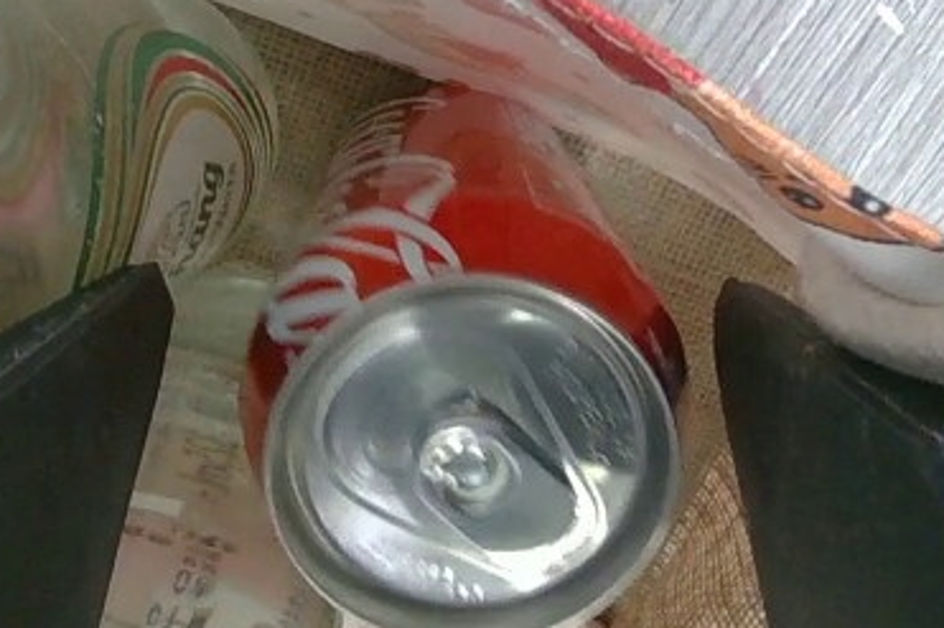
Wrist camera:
**from the fingertips, is the red soda can at pixel (459, 390) under 5.7 centimetres away
Write 1 for yes and 0 for no.**
1

